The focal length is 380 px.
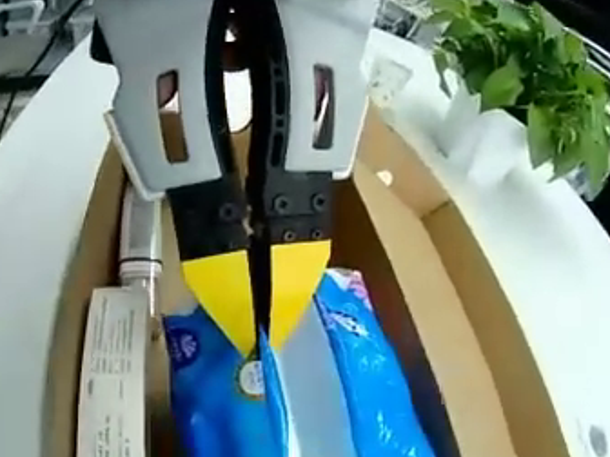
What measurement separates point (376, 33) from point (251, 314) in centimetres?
157.2

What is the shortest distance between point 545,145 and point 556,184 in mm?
491

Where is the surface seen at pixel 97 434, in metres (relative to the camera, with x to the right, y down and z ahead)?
(-0.078, 0.075, 0.113)

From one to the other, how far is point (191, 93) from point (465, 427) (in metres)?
0.187

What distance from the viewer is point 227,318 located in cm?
12.1

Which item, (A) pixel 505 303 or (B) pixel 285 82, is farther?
(A) pixel 505 303

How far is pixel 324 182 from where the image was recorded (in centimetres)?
11.9

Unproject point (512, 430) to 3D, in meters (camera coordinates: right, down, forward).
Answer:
(0.164, 0.148, 0.234)

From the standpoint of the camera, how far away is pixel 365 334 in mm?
153

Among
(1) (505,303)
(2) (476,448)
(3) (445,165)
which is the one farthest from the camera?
(3) (445,165)

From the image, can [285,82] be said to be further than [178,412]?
No

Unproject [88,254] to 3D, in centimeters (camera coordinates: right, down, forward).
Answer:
(-10.3, 0.9, 16.2)

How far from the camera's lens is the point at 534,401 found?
0.235 metres

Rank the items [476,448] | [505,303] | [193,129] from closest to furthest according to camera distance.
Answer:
[193,129]
[476,448]
[505,303]

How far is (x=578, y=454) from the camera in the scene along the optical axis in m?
0.254

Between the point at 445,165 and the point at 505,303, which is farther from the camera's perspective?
the point at 445,165

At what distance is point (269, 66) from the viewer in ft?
0.359

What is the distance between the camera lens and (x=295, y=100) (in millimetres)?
109

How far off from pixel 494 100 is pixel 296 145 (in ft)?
1.343

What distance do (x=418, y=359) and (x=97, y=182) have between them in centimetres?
18.4

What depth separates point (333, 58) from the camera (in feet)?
0.354

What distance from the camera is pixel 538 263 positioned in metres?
0.470
